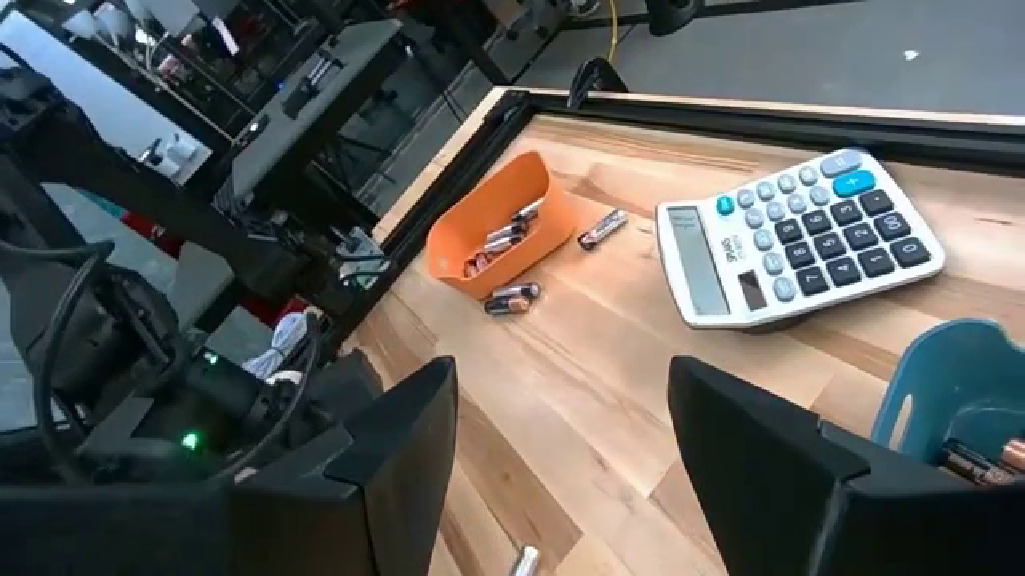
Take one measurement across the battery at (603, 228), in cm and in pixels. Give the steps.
Actual size ≈ 5.1 cm
Edges: (581, 246), (625, 212)
Size in pixels = √((625 − 581)² + (246 − 212)²) = 56 px
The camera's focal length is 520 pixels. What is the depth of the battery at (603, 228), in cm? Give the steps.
Depth = focal length × actual size ÷ size in pixels = 520 × 5.1 ÷ 56 = 47.4 cm
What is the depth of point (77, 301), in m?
0.313
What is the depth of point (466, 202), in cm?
56.9
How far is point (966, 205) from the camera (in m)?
0.301
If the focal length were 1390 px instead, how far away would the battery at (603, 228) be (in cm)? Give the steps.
Depth = focal length × actual size ÷ size in pixels = 1390 × 5.1 ÷ 56 = 126.6 cm
